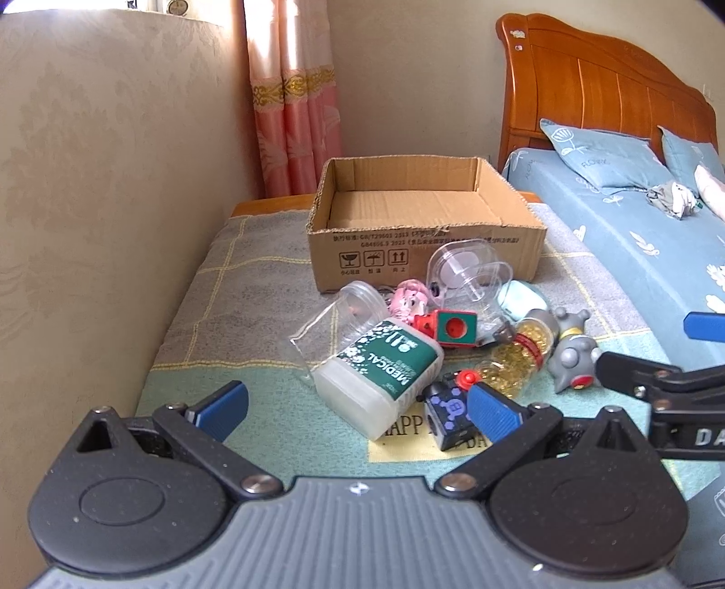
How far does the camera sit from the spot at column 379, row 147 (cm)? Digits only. 134.8
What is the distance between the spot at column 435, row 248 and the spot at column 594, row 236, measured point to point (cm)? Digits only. 72.1
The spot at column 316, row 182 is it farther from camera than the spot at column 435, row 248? yes
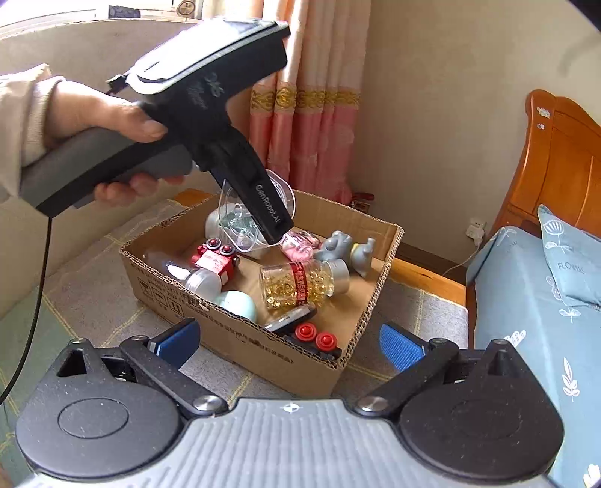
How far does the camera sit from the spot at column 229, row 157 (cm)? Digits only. 15.0
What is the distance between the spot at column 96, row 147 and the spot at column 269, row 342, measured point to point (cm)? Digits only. 17.7
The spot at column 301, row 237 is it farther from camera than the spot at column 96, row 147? yes
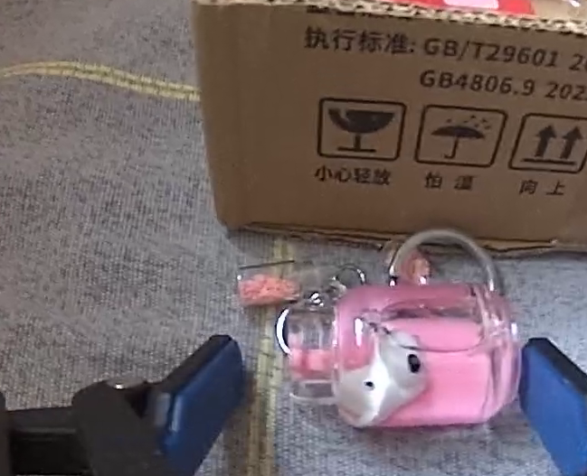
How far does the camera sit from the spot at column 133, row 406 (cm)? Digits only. 10.8
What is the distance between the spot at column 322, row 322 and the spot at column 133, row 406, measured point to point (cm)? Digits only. 4.9
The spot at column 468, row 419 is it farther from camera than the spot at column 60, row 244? no
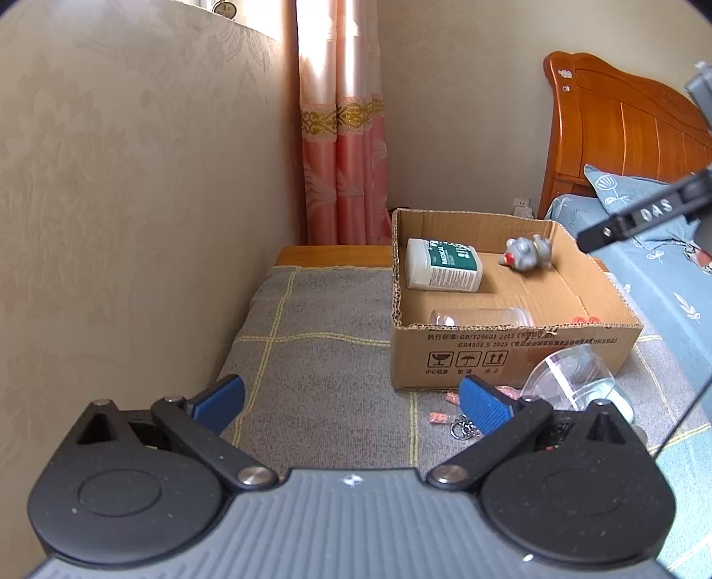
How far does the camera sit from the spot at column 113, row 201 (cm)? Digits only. 16.7
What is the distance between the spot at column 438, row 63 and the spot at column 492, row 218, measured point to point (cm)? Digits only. 98.6
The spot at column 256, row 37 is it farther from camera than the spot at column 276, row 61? no
